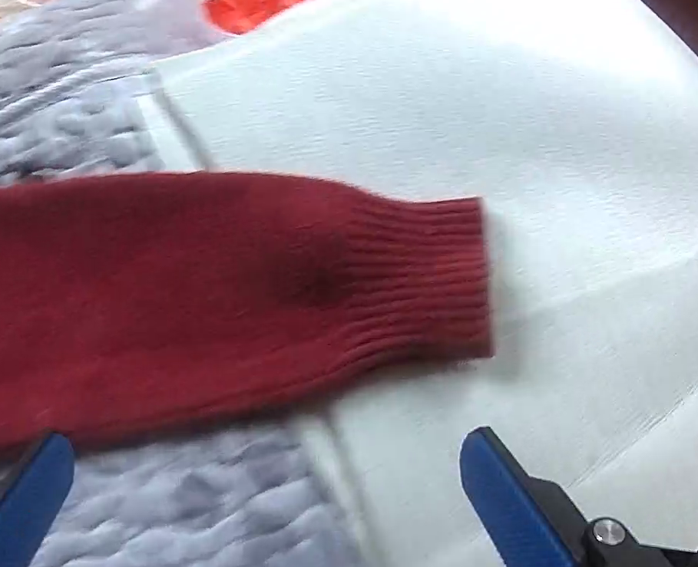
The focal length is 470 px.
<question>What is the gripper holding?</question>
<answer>Nothing, it's empty</answer>
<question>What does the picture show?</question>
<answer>A robot gripper's two blue-tipped fingers are open near a dark red knitted sleeve with a ribbed cuff, lying on pale fabric.</answer>
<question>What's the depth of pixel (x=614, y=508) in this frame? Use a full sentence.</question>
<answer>The camera is separated from pixel (x=614, y=508) by 16.6 cm.</answer>
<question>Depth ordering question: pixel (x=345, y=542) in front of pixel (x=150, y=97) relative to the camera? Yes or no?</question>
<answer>Yes.</answer>
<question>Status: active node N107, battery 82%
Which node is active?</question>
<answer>N107</answer>
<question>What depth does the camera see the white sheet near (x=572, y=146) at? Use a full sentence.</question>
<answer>The distance from the camera to the white sheet near (x=572, y=146) is 22.3 cm.</answer>
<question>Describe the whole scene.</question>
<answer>A dark red knitted sleeve comes in from the left, with its ribbed cuff resting on a smooth white material. Under that is a grey-white quilted cover, and a bright red-orange object is partly visible at the top edge. Two blue and black gripper fingers show at the bottom, not holding anything.</answer>
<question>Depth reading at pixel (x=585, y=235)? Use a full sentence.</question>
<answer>Looking through the camera, pixel (x=585, y=235) is about 20.8 cm away.</answer>
